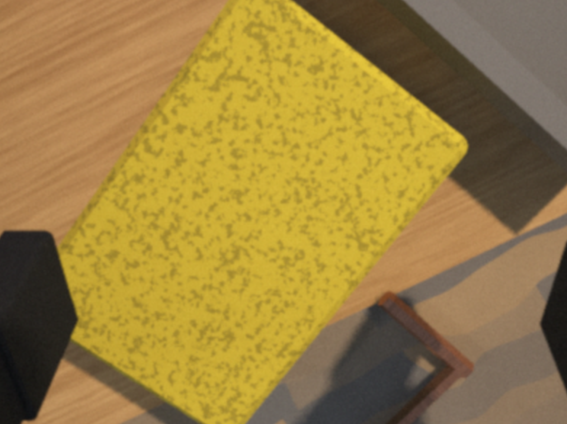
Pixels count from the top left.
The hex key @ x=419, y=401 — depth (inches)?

6.5 in

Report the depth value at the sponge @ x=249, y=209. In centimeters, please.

13.4 cm

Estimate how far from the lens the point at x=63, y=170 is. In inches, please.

6.2 in

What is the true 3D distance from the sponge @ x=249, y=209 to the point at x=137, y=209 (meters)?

0.024 m

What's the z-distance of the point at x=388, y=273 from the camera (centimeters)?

16.2 cm

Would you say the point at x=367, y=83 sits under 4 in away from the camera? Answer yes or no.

No

